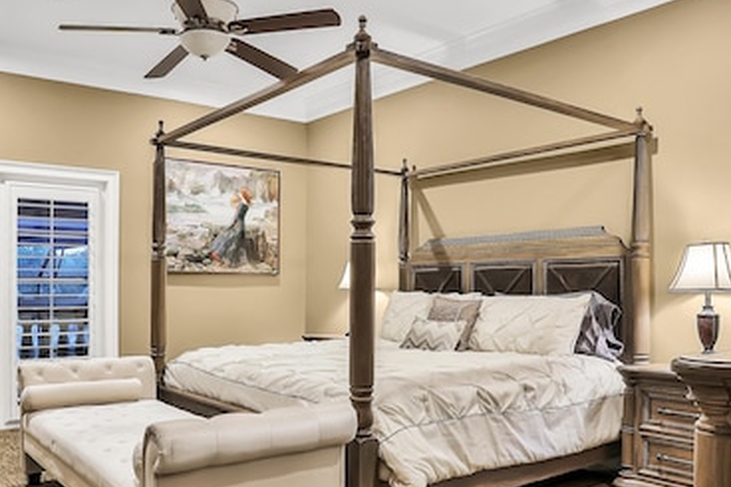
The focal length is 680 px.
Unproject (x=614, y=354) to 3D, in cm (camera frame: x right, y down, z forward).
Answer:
(149, 68, 429)

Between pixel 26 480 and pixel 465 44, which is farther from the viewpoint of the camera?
pixel 465 44

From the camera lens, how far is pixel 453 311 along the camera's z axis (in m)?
4.78

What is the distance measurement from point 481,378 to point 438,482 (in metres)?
0.59

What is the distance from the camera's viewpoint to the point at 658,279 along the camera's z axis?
442cm

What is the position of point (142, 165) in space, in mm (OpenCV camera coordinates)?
(-2035, -703, 6031)

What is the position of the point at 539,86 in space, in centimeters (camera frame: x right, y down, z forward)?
(122, -111, 510)

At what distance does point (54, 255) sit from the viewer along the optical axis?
18.0 ft

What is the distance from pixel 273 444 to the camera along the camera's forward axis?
2402mm

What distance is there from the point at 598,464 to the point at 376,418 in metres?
1.78

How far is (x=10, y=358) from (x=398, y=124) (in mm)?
3860

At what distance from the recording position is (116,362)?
4105mm

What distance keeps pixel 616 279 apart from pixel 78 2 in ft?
13.0

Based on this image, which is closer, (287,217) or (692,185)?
(692,185)

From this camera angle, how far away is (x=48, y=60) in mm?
5474

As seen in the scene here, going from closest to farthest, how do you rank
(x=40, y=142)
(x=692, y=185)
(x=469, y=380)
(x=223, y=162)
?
(x=469, y=380) → (x=692, y=185) → (x=40, y=142) → (x=223, y=162)

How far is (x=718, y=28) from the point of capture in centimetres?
425

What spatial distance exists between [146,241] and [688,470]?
4.52 meters

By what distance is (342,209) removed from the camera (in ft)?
22.1

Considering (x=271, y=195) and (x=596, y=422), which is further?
(x=271, y=195)

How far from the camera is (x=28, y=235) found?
5.36m

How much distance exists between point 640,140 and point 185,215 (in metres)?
3.88

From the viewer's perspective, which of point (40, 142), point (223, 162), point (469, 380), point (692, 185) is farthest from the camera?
point (223, 162)
